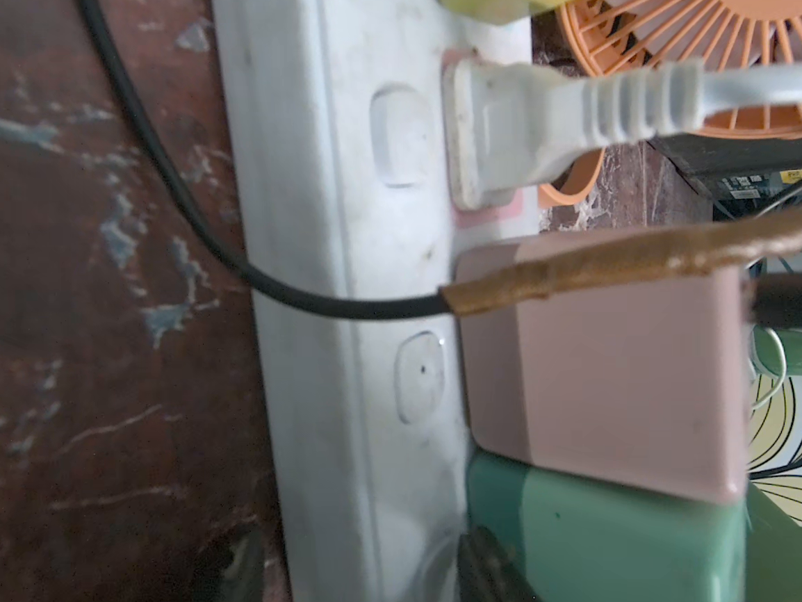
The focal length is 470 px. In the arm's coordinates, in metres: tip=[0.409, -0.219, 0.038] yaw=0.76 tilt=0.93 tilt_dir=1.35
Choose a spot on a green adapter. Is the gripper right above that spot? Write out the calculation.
Green adapter: at (632, 590)
Spot straight below the gripper: (358, 547)
Offset right in the image ~ 0.026 m
Offset up in the image ~ -0.002 m
Image right, in the arm's axes = (cos(yaw), sin(yaw)) = (cos(0.76), sin(0.76)) = (0.725, 0.689)
Image up, in the arm's axes = (-sin(yaw), cos(yaw)) = (-0.689, 0.725)
Move = offset right * image right + offset up * image up = 0.026 * (0.725, 0.689) + (-0.002) * (-0.689, 0.725) = (0.020, 0.016) m
Target = tip + move = (0.409, -0.219) + (0.020, 0.016) = (0.429, -0.203) m
Length of the move = sqrt(0.020**2 + 0.016**2) = 0.026 m
Lined up (within 0.02 m)? 0.026 >= 0.02, so no
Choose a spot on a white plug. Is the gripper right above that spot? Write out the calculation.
White plug: at (508, 135)
Spot straight below the gripper: (358, 547)
Offset right in the image ~ 0.018 m
Offset up in the image ~ 0.077 m
Image right, in the arm's axes = (cos(yaw), sin(yaw)) = (cos(0.76), sin(0.76)) = (0.725, 0.689)
Image up, in the arm's axes = (-sin(yaw), cos(yaw)) = (-0.689, 0.725)
Move = offset right * image right + offset up * image up = 0.018 * (0.725, 0.689) + 0.077 * (-0.689, 0.725) = (-0.040, 0.068) m
Target = tip + move = (0.409, -0.219) + (-0.040, 0.068) = (0.369, -0.151) m
Length of the move = sqrt((-0.040)**2 + 0.068**2) = 0.079 m
Lined up (within 0.02 m)? 0.079 >= 0.02, so no
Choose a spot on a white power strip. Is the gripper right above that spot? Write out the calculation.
White power strip: at (319, 201)
Spot straight below the gripper: (358, 547)
Offset right in the image ~ -0.016 m
Offset up in the image ~ 0.063 m
Image right, in the arm's axes = (cos(yaw), sin(yaw)) = (cos(0.76), sin(0.76)) = (0.725, 0.689)
Image up, in the arm's axes = (-sin(yaw), cos(yaw)) = (-0.689, 0.725)
Move = offset right * image right + offset up * image up = -0.016 * (0.725, 0.689) + 0.063 * (-0.689, 0.725) = (-0.055, 0.035) m
Target = tip + move = (0.409, -0.219) + (-0.055, 0.035) = (0.354, -0.184) m
Length of the move = sqrt((-0.055)**2 + 0.035**2) = 0.065 m
Lined up (within 0.02 m)? 0.065 >= 0.02, so no
